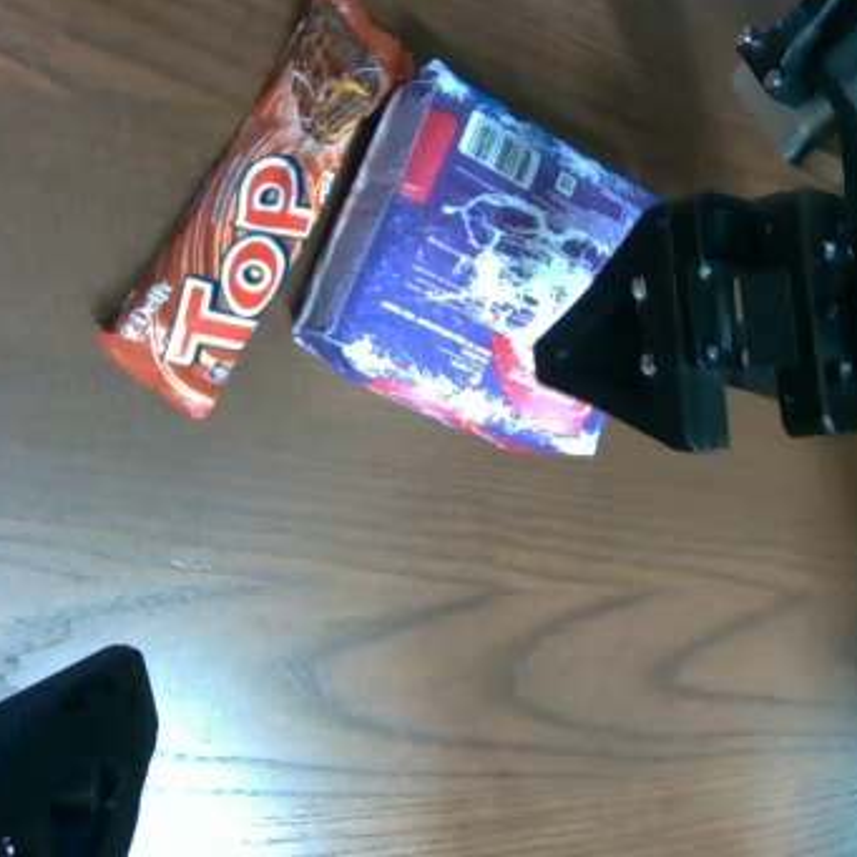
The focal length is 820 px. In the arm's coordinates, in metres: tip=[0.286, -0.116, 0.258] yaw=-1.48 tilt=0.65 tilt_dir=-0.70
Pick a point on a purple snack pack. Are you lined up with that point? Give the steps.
Purple snack pack: pixel (486, 219)
Spot straight below the gripper: (220, 476)
Error right in the picture: about 0.088 m
Error up in the picture: about 0.102 m
Picture right, in the arm's axes = (cos(yaw), sin(yaw)) = (cos(-1.48), sin(-1.48)) = (0.091, -0.996)
Picture up, in the arm's axes = (-sin(yaw), cos(yaw)) = (0.996, 0.091)
Move = error right * picture right + error up * picture up = 0.088 * (0.091, -0.996) + 0.102 * (0.996, 0.091) = (0.110, -0.078) m
Goal = tip + move = (0.286, -0.116) + (0.110, -0.078) = (0.396, -0.194) m
Length of the move = sqrt(0.110^2 + (-0.078)^2) = 0.135 m
Lined up (within 0.02 m)? 0.135 >= 0.02, so no
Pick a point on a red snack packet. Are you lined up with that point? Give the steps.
Red snack packet: pixel (189, 315)
Spot straight below the gripper: (220, 476)
Error right in the picture: about -0.014 m
Error up in the picture: about 0.063 m
Picture right, in the arm's axes = (cos(yaw), sin(yaw)) = (cos(-1.48), sin(-1.48)) = (0.091, -0.996)
Picture up, in the arm's axes = (-sin(yaw), cos(yaw)) = (0.996, 0.091)
Move = error right * picture right + error up * picture up = -0.014 * (0.091, -0.996) + 0.063 * (0.996, 0.091) = (0.061, 0.020) m
Goal = tip + move = (0.286, -0.116) + (0.061, 0.020) = (0.347, -0.096) m
Length of the move = sqrt(0.061^2 + 0.020^2) = 0.064 m
Lined up (within 0.02 m)? 0.064 >= 0.02, so no
